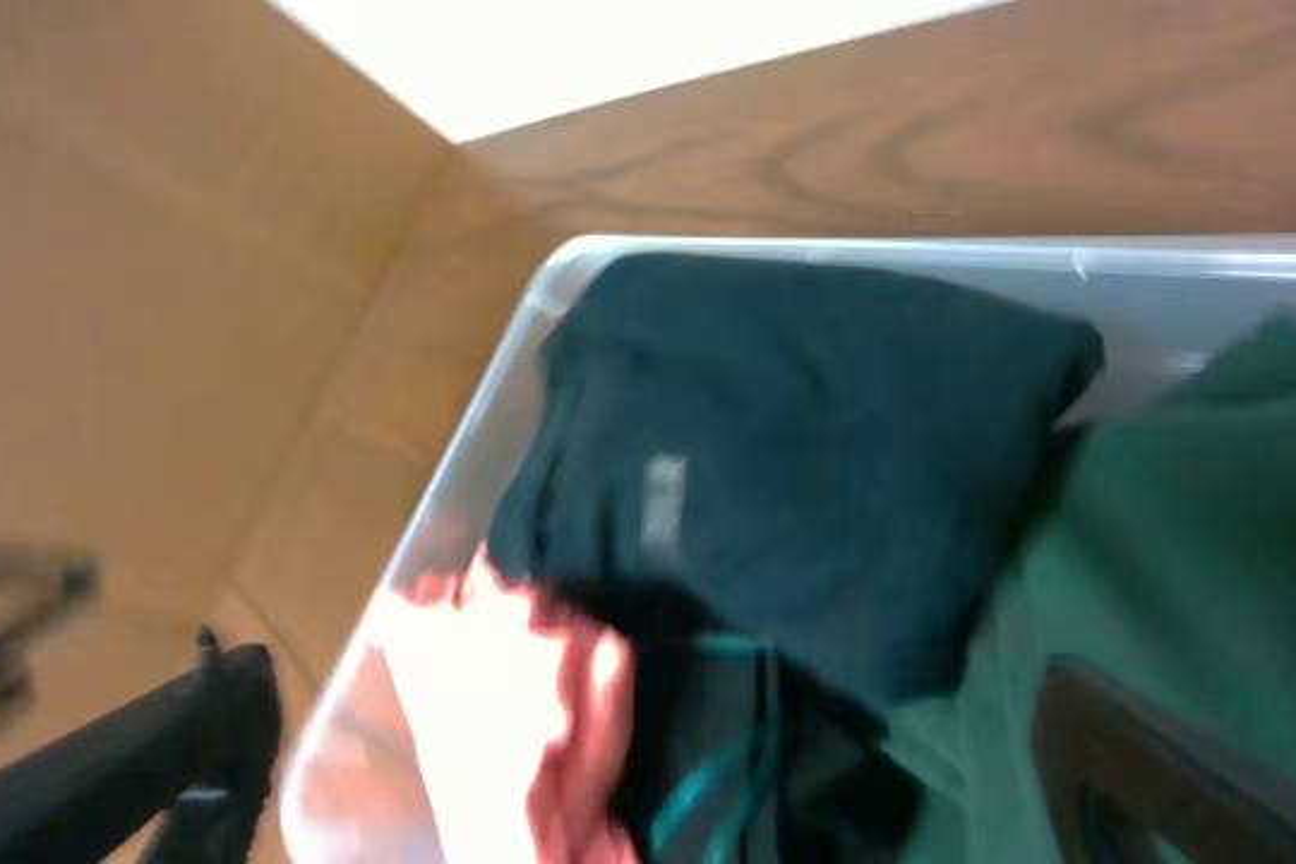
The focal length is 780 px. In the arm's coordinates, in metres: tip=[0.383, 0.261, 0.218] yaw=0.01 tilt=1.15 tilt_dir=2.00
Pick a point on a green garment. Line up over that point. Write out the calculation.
Green garment: at (1263, 529)
Going straight down, the gripper lands at: (1028, 805)
Error right in the image ≈ 0.062 m
Error up in the image ≈ 0.042 m
Image right, in the arm's axes = (cos(yaw), sin(yaw)) = (cos(0.01), sin(0.01)) = (1.000, 0.010)
Image up, in the arm's axes = (-sin(yaw), cos(yaw)) = (-0.010, 1.000)
Move = error right × image right + error up × image up = 0.062 × (1.000, 0.010) + 0.042 × (-0.010, 1.000) = (0.062, 0.043) m
New position = tip + move = (0.383, 0.261) + (0.062, 0.043) = (0.445, 0.304) m
Length of the move = √(0.062² + 0.043²) = 0.075 m
Already lined up (within 0.02 m)? 0.075 ≥ 0.02, so no
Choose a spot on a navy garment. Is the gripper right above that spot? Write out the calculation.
Navy garment: at (807, 457)
Going straight down, the gripper lands at: (1028, 805)
Error right in the image ≈ -0.024 m
Error up in the image ≈ 0.083 m
Image right, in the arm's axes = (cos(yaw), sin(yaw)) = (cos(0.01), sin(0.01)) = (1.000, 0.010)
Image up, in the arm's axes = (-sin(yaw), cos(yaw)) = (-0.010, 1.000)
Move = error right × image right + error up × image up = -0.024 × (1.000, 0.010) + 0.083 × (-0.010, 1.000) = (-0.025, 0.083) m
New position = tip + move = (0.383, 0.261) + (-0.025, 0.083) = (0.358, 0.344) m
Length of the move = √((-0.025)² + 0.083²) = 0.087 m
Lined up (within 0.02 m)? 0.087 ≥ 0.02, so no
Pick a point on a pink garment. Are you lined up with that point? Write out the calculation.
Pink garment: at (495, 718)
Going straight down, the gripper lands at: (1028, 805)
Error right in the image ≈ -0.146 m
Error up in the image ≈ 0.032 m
Image right, in the arm's axes = (cos(yaw), sin(yaw)) = (cos(0.01), sin(0.01)) = (1.000, 0.010)
Image up, in the arm's axes = (-sin(yaw), cos(yaw)) = (-0.010, 1.000)
Move = error right × image right + error up × image up = -0.146 × (1.000, 0.010) + 0.032 × (-0.010, 1.000) = (-0.146, 0.031) m
New position = tip + move = (0.383, 0.261) + (-0.146, 0.031) = (0.237, 0.292) m
Length of the move = √((-0.146)² + 0.031²) = 0.149 m
Lined up (within 0.02 m)? 0.149 ≥ 0.02, so no
